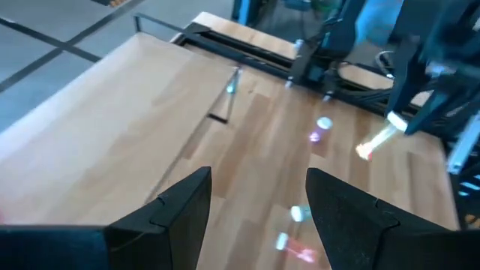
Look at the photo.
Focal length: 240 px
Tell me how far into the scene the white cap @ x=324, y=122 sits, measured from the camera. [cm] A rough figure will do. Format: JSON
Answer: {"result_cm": 50}
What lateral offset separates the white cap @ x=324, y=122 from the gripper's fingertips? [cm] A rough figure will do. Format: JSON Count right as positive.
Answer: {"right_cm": 16}
